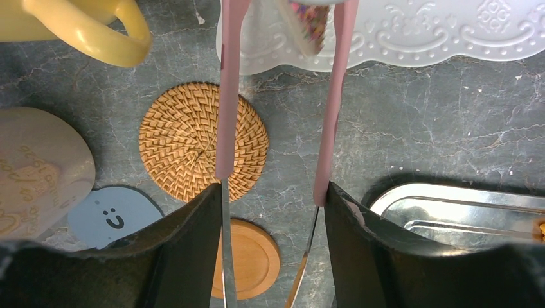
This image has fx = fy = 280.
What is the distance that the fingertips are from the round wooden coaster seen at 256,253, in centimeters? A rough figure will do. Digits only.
12

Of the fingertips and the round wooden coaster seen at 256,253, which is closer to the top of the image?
the fingertips

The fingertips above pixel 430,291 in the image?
yes

